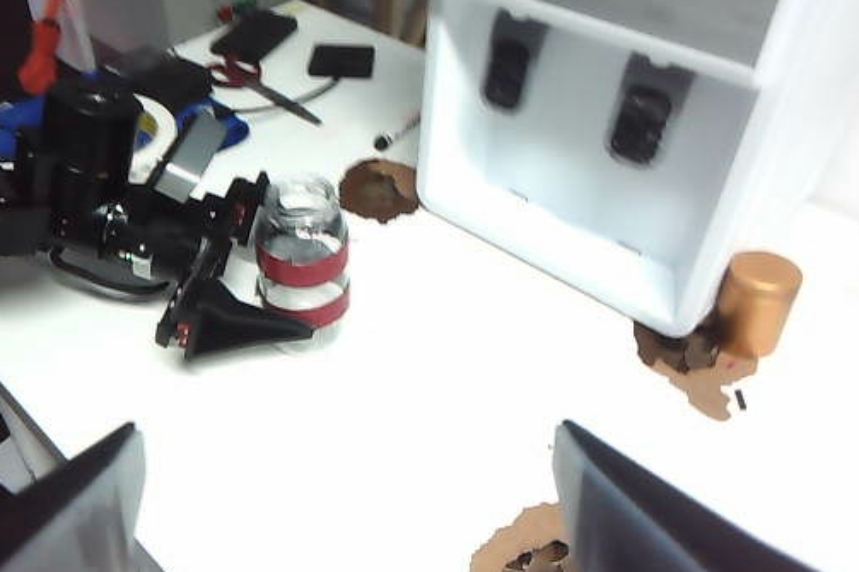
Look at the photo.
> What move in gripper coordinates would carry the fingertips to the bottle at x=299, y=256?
2.1 cm to the left, then 19.4 cm down, then 36.3 cm forward
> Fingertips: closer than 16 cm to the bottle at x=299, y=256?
Nope
